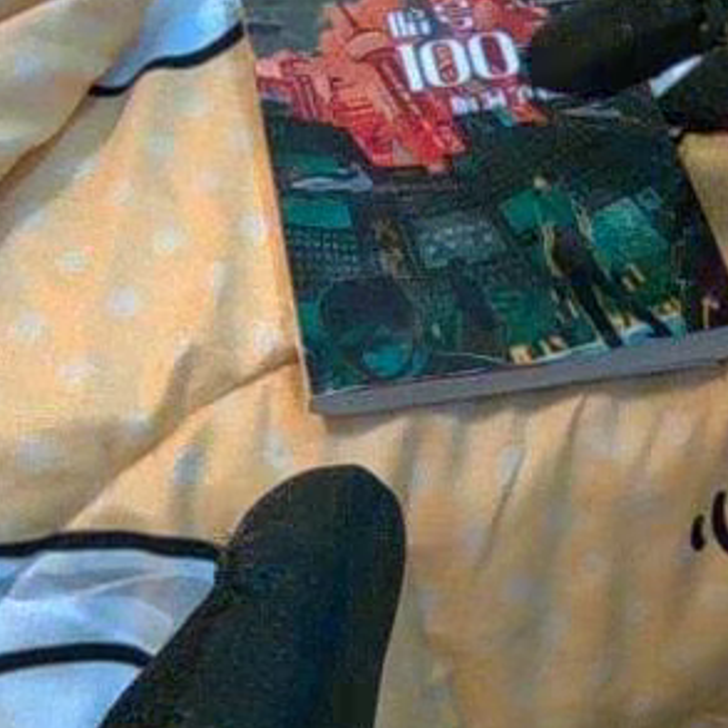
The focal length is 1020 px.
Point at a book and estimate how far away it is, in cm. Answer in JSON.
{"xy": [495, 234], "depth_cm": 32.7}
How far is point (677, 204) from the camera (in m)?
0.34
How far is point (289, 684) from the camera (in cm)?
6.8
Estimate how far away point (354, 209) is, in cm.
32.4
